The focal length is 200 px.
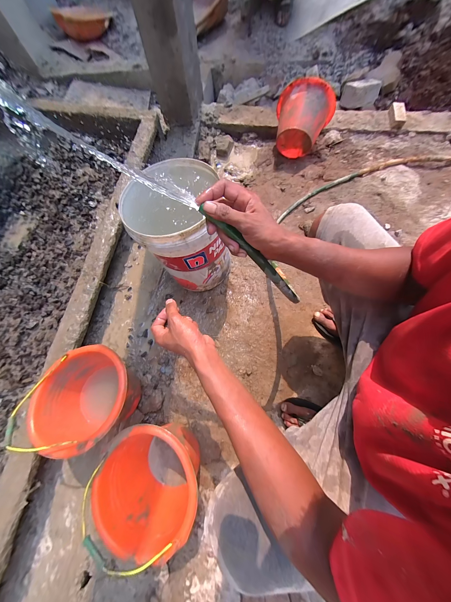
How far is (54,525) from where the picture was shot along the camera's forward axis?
65.1cm

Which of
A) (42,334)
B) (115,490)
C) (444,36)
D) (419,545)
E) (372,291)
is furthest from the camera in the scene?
(444,36)

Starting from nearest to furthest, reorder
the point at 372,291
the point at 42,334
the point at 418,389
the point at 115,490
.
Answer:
the point at 418,389 → the point at 372,291 → the point at 115,490 → the point at 42,334

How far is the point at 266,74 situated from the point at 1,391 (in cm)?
230.2

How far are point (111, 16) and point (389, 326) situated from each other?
279.1 centimetres

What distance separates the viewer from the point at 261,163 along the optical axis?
1103 mm

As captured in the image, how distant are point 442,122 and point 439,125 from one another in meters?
0.03

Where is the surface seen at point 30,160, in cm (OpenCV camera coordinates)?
(-98.6, -71.3, 100.1)

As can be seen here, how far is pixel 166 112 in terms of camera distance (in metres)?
1.05

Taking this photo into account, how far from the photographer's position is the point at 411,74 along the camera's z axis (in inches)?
48.91

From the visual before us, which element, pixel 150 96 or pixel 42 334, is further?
pixel 150 96

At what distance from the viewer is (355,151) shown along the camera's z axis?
1.07 m

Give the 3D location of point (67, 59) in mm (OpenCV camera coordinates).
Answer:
(-1104, -1681, 1378)

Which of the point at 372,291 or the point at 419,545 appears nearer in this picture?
the point at 419,545

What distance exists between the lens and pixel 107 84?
1390 mm

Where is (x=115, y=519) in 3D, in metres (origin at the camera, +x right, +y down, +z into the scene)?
(-0.289, 0.576, 0.521)

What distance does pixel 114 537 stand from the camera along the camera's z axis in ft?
1.61

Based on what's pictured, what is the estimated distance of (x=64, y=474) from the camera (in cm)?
68.3

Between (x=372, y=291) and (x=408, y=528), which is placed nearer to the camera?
(x=408, y=528)

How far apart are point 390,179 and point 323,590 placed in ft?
4.21

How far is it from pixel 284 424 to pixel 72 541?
774 millimetres

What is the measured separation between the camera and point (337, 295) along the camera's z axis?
16.76 inches

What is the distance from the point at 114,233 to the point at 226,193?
2.310 ft
